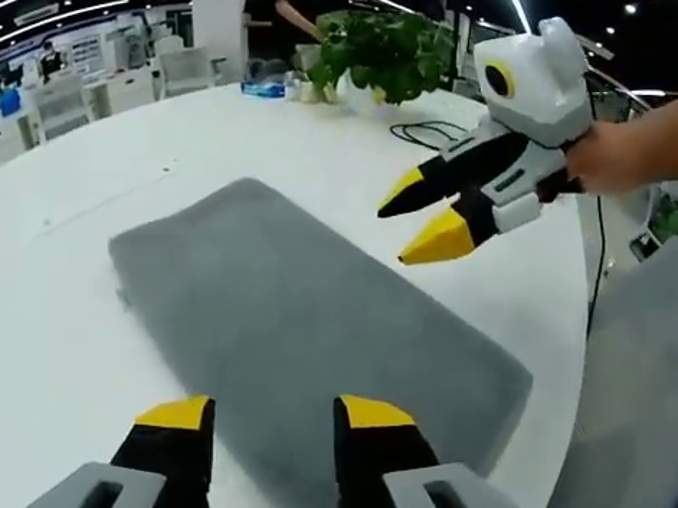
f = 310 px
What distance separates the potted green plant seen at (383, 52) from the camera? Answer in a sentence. Looking through the camera, the potted green plant seen at (383, 52) is about 57.8 centimeters away.
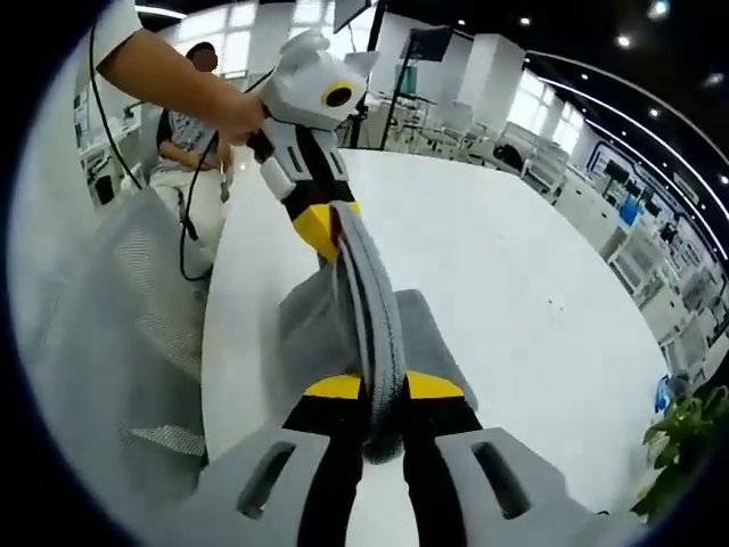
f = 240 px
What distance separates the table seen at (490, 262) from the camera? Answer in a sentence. Looking through the camera, the table seen at (490, 262) is about 44.6 centimeters away.
